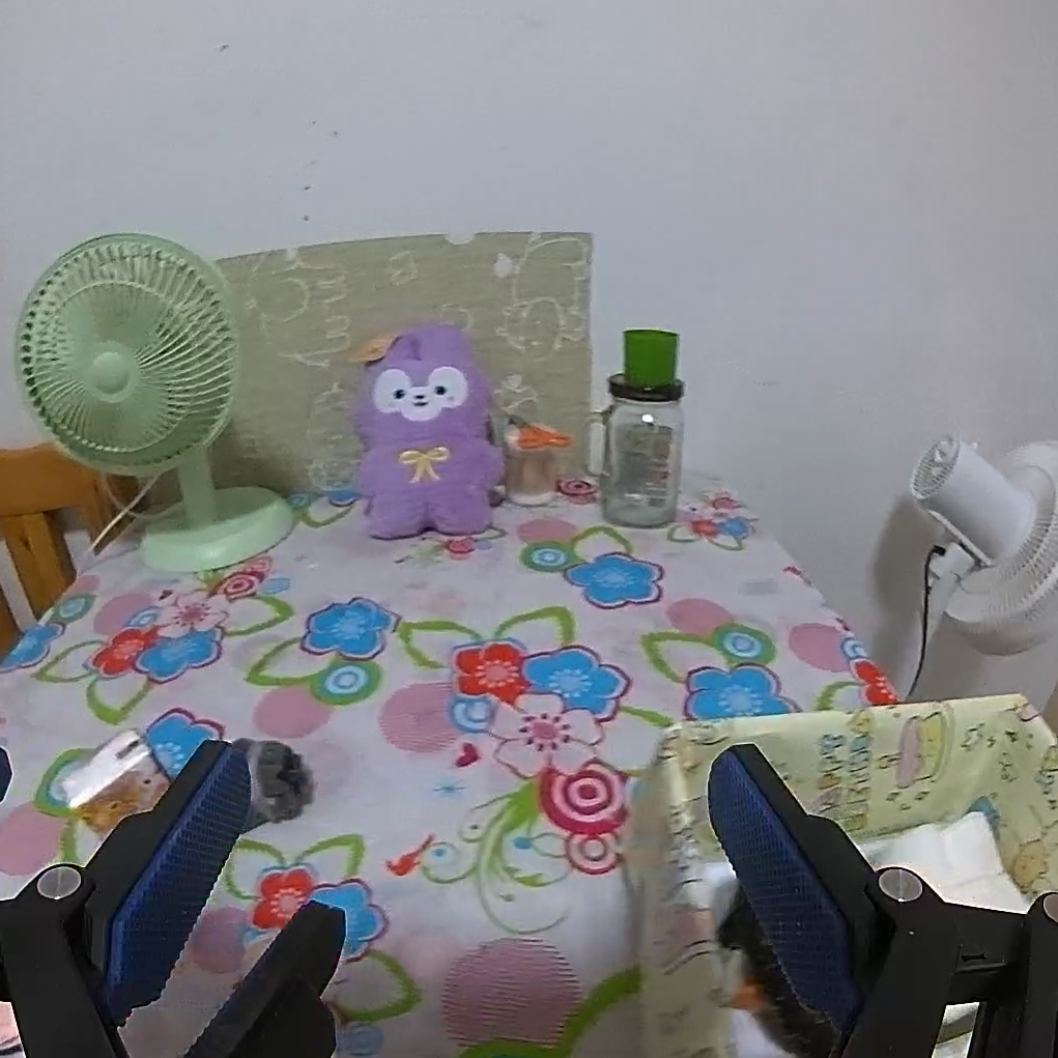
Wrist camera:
Along the image's horizontal, which way should someone push the snack packet near (115, 780) to move it toward the purple plush, right or left?
[A] right
[B] left

[A]

Mirror this picture across its vertical midline: is the yellow-green fabric box near (845, 769) now left or right of centre?
[A] left
[B] right

[A]

Would the snack packet near (115, 780) need a longer hook than the purple plush to pull it in to the camera?
[A] yes
[B] no

[B]

After a vertical flip of this frame, where would the yellow-green fabric box near (845, 769) appear: right or left?
[A] right
[B] left

[A]

Scanning the image column by column from right to left, which do you reach first, the snack packet near (115, 780) or the purple plush?
[A] the purple plush
[B] the snack packet

[A]

If the arm drove the camera straight at either of the purple plush or the snack packet near (115, 780) at the same speed, which would leave less time to stop before impact?
[A] the snack packet
[B] the purple plush

[A]

